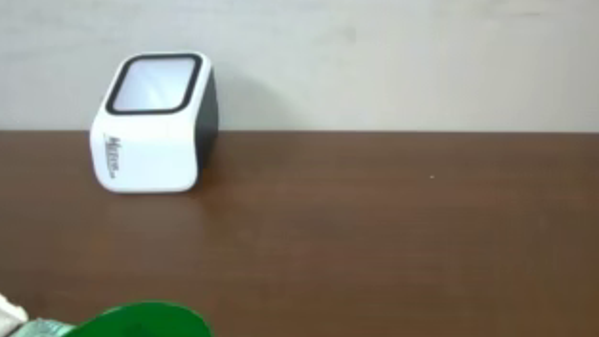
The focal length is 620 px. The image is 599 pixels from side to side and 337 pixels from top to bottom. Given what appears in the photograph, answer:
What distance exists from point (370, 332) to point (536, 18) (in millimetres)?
350

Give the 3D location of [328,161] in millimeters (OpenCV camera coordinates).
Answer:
(28, -6, 578)

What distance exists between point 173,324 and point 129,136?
303 millimetres

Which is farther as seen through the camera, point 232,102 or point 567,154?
point 232,102

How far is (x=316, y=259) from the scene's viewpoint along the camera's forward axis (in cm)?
43.6

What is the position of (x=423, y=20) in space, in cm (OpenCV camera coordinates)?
(11.7, -13.7, 57.7)

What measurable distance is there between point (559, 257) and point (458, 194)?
110 mm

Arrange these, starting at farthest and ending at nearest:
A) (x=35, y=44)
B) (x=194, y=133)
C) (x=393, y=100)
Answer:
(x=35, y=44) → (x=393, y=100) → (x=194, y=133)

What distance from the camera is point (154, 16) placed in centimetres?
62.8

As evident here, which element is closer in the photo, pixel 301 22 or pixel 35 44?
pixel 301 22

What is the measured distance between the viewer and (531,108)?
59.2 cm

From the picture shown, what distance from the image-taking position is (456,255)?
422 mm

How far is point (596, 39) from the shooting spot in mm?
552

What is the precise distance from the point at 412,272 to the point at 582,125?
11.49 inches

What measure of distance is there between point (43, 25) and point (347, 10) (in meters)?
0.311

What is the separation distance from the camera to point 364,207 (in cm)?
49.5

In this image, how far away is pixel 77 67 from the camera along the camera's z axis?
26.40 inches

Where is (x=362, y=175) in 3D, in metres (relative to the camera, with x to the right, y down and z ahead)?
(0.057, 0.006, 0.548)

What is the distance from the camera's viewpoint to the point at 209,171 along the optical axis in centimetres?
57.7

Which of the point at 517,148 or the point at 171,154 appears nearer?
the point at 171,154

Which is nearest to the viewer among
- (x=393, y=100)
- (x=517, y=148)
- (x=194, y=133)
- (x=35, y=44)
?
(x=194, y=133)

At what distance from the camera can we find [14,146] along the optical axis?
0.672 m

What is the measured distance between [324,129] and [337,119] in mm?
18
